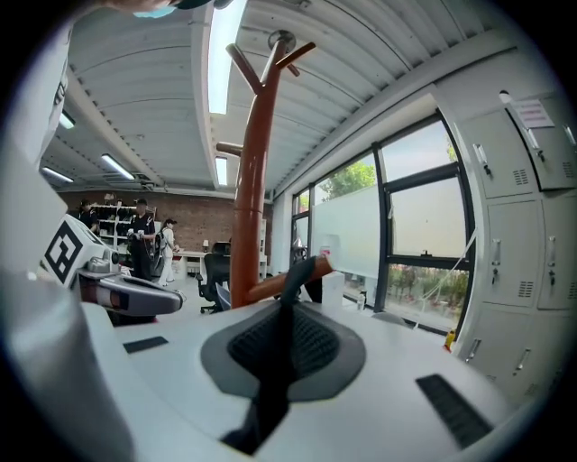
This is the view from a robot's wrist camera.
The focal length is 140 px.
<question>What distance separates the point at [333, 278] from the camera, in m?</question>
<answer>1.452</answer>
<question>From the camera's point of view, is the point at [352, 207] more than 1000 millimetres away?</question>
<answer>Yes.</answer>
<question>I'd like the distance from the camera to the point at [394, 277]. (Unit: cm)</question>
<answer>131.2</answer>
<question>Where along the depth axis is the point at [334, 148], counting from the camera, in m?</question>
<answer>1.963</answer>
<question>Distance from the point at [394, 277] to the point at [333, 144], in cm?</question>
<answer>207.7</answer>
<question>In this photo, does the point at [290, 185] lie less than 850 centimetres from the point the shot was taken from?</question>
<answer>Yes.</answer>
